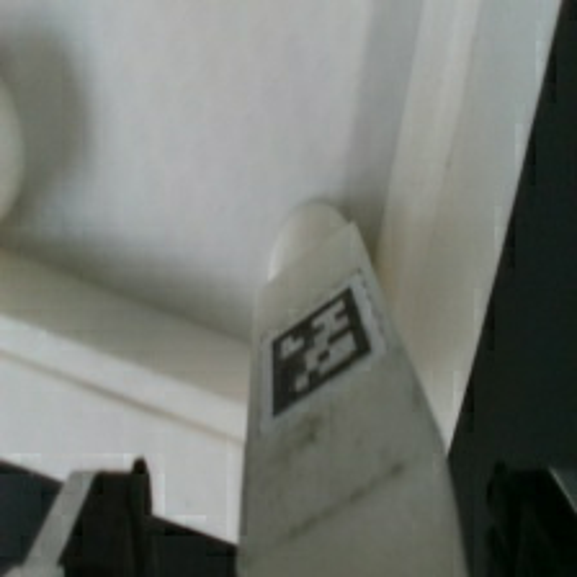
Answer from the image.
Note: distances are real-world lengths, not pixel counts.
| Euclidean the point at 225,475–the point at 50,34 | 0.09 meters |
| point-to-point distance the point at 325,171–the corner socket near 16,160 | 0.10 meters |
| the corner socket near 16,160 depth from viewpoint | 0.13 meters |
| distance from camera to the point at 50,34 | 0.13 meters |
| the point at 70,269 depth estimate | 0.14 meters |
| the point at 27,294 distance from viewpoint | 0.13 meters |
